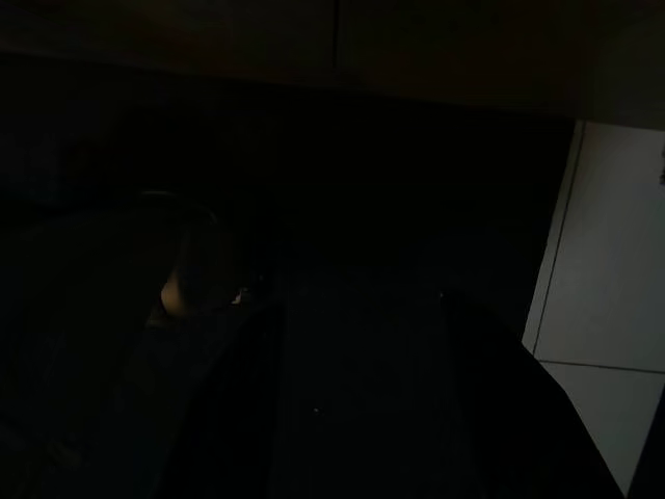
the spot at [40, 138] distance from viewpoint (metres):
0.60
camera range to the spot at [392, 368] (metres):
0.68
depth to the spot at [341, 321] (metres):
0.64
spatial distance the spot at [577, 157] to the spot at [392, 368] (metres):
0.43
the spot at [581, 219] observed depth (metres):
0.65
